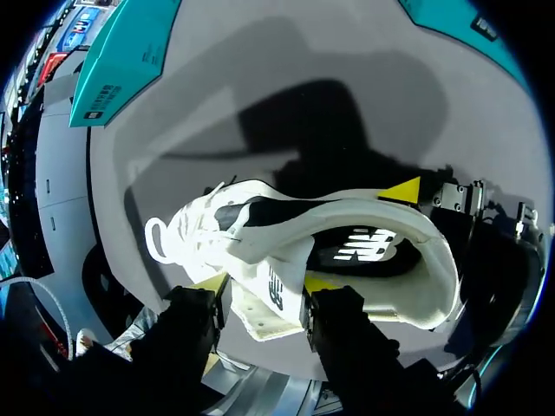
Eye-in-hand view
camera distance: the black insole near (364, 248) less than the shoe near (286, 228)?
No.
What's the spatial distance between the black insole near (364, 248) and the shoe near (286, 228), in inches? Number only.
3.1
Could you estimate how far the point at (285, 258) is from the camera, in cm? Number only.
9.7
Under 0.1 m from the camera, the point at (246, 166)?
No.
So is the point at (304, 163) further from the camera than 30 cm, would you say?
No.
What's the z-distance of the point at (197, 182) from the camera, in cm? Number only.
23.6
